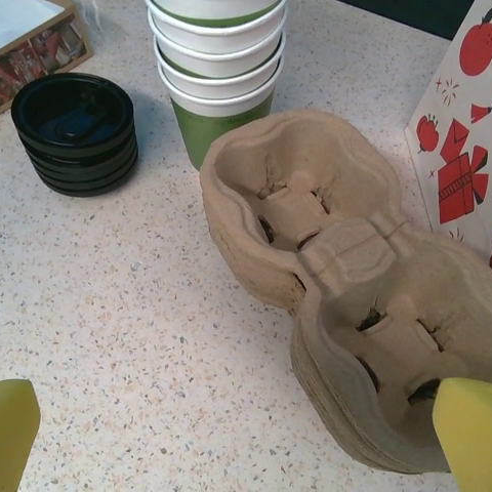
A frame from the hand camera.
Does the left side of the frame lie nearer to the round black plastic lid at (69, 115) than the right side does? yes
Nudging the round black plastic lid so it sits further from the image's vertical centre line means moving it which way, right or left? left
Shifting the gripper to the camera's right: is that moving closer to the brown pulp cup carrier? yes
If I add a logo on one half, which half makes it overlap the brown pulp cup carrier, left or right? right
